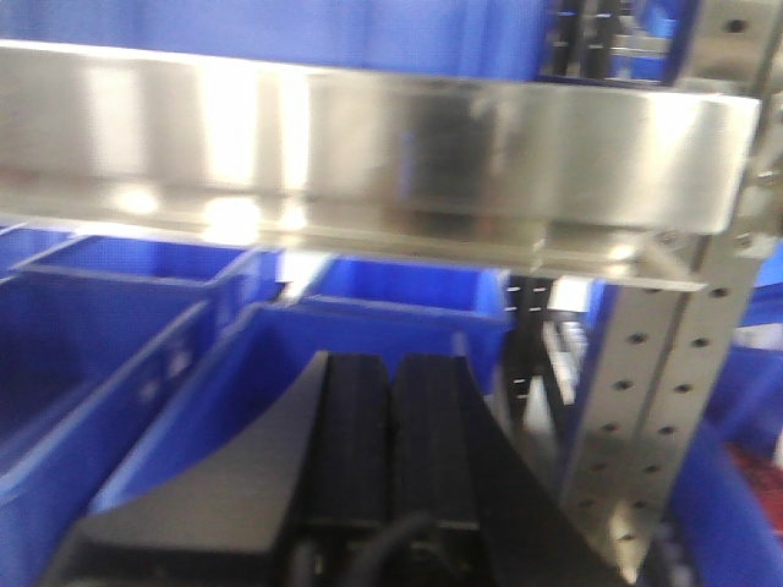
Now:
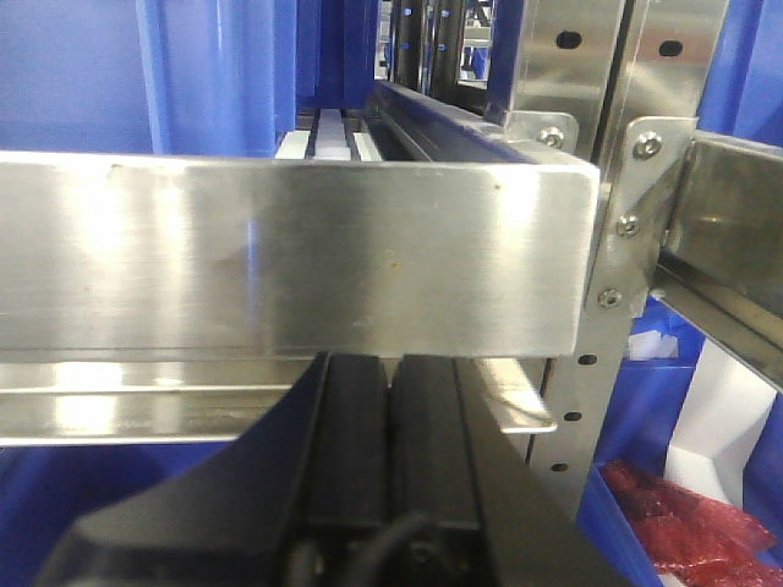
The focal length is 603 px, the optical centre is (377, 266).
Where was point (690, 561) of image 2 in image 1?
out of view
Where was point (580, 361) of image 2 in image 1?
[711, 294]
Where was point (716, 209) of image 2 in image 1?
out of view
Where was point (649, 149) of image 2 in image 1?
out of view
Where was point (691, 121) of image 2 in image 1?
out of view
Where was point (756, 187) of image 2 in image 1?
out of view
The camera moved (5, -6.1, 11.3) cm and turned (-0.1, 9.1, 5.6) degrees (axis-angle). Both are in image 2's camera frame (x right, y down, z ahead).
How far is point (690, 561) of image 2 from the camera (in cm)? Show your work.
In image 1: out of view, so can't triangulate
Estimated depth ≈ 78.2 cm
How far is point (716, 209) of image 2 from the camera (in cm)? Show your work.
In image 1: out of view, so can't triangulate
Estimated depth ≈ 32.2 cm
